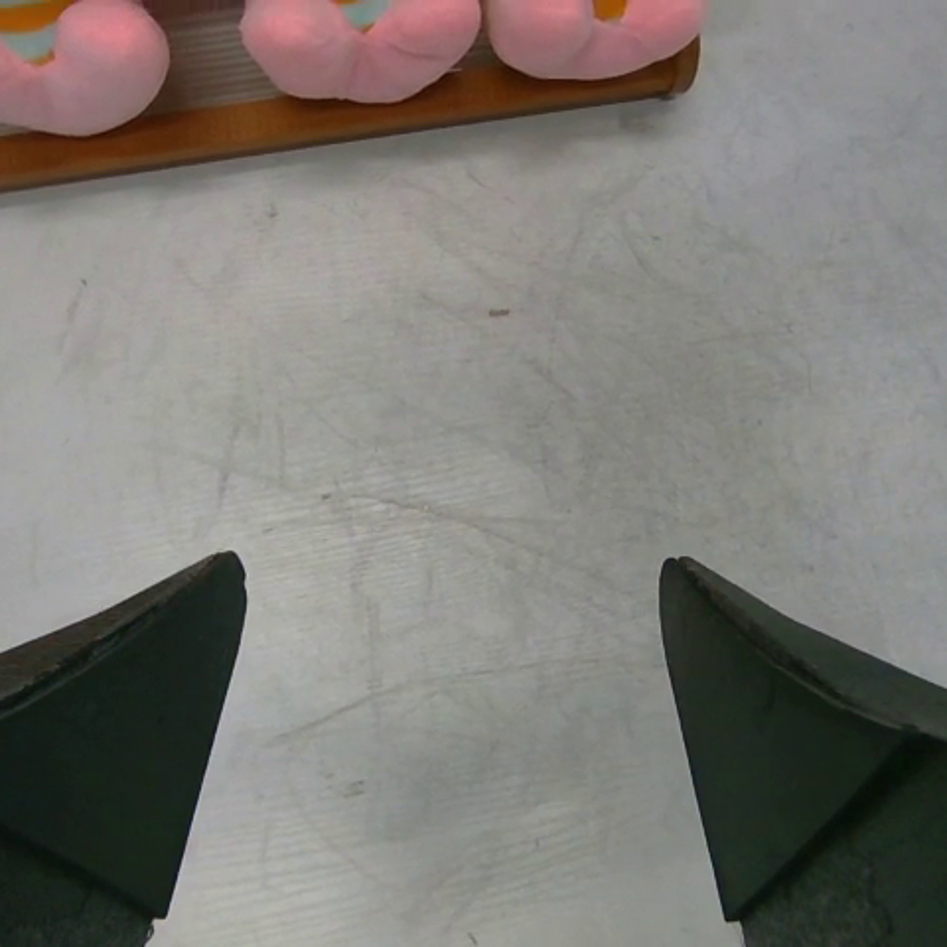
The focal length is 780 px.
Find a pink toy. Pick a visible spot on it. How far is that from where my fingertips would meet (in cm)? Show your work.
Where the fingertips would meet: at (455, 571), depth: about 14.9 cm
Pink toy: at (545, 38), depth: about 32.3 cm
Ahead = object depth - fingertip depth = 32.3 - 14.9 = 17.4 cm
Right of the fingertips: about 3.2 cm
Down from the fingertips: about -20.3 cm
Total distance = sqrt(ahead^2 + right^2 + down^2) = sqrt(17.4^2 + 3.2^2 + (-20.3)^2) = 26.9 cm
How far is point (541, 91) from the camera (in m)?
0.377
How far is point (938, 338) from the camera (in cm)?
39.6
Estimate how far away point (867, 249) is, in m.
0.402
